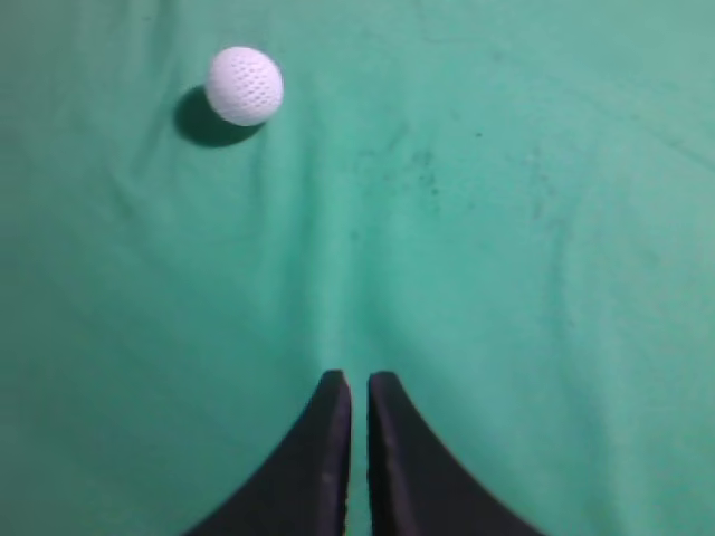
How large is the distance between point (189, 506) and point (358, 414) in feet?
0.279

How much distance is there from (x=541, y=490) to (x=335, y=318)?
0.411ft

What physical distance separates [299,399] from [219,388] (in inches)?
1.53

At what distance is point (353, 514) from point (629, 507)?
12.9cm

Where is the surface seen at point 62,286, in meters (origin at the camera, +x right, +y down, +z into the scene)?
(-0.148, 0.019, 0.275)

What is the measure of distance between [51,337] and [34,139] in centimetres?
11.1

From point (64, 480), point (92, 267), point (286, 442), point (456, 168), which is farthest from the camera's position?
point (456, 168)

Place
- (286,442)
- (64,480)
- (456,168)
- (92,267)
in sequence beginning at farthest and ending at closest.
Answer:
(456,168) → (92,267) → (64,480) → (286,442)

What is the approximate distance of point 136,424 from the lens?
0.842ft

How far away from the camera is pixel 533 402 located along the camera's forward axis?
0.270 meters

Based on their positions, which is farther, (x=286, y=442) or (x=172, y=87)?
(x=172, y=87)

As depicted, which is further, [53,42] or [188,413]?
[53,42]

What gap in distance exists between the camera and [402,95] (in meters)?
0.320

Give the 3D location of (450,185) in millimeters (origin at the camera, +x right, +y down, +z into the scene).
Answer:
(50, -34, 304)

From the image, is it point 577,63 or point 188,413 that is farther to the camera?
point 577,63

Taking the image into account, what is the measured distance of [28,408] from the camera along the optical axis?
256 millimetres

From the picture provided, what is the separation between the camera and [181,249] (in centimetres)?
28.4

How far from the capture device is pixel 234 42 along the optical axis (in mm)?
324

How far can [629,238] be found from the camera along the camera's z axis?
11.76 inches

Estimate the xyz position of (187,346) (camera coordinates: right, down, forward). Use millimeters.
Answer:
(-85, 48, 269)

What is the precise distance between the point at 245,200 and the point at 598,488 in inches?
8.85

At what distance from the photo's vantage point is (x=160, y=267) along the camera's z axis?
0.921 feet

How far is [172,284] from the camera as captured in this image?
0.279 m
